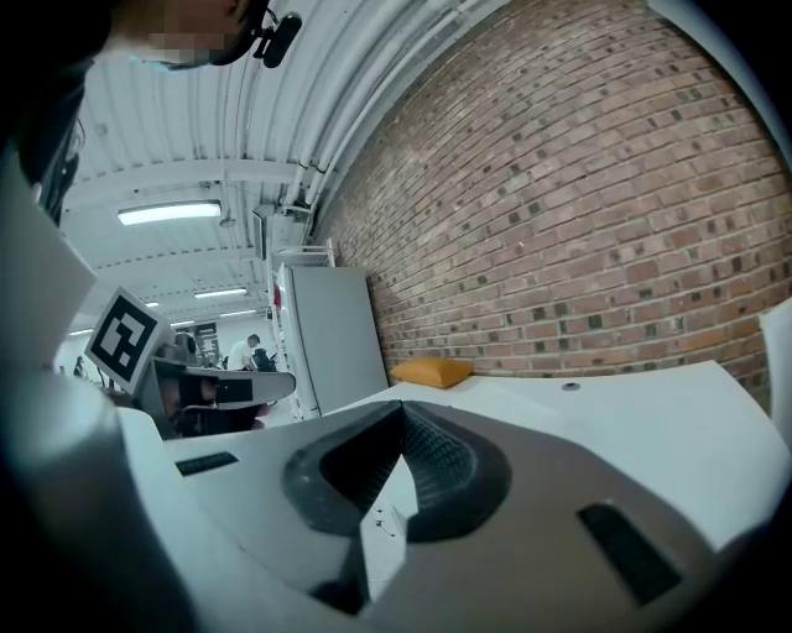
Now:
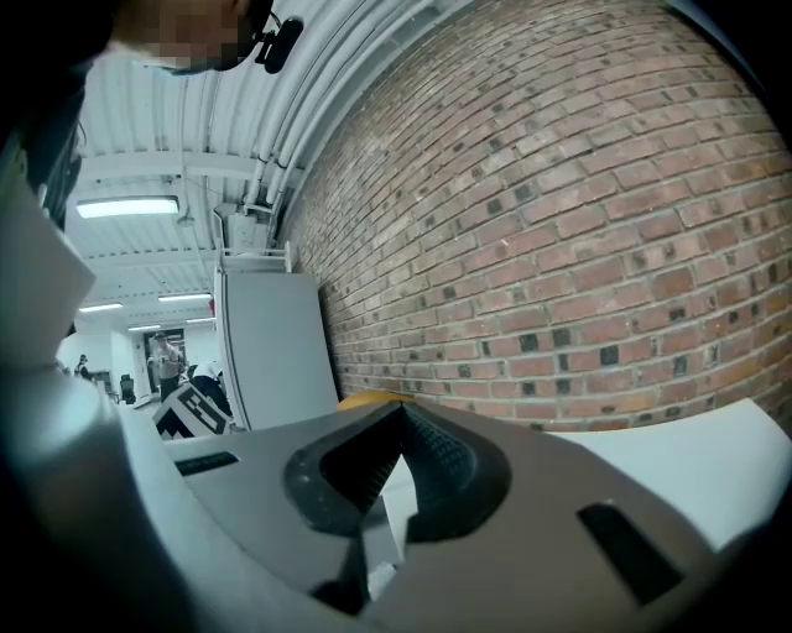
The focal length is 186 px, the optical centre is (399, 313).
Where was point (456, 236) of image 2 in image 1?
[486, 239]
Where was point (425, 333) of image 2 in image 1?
[463, 310]
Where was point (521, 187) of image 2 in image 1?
[533, 204]
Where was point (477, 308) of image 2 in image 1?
[502, 290]
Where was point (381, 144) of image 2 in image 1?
[420, 157]
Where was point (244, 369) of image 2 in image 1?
[311, 345]
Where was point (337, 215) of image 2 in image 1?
[381, 217]
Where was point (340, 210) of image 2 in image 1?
[384, 213]
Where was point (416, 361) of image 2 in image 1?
[455, 332]
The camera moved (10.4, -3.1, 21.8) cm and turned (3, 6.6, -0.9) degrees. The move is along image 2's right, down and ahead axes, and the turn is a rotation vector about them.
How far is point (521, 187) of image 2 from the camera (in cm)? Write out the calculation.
In image 1: (533, 204)
Lens distortion: too large to triangulate
Estimated depth ≈ 35.5 cm
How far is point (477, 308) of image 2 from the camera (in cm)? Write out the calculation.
In image 1: (502, 290)
Lens distortion: small
Corrected for the turn = (502, 290) rotated by (-3, -6.6, 0.9) degrees = (475, 302)
Shift in y = 302 - 308 = -6 px, too small to triangulate
Estimated depth ≈ 48.0 cm
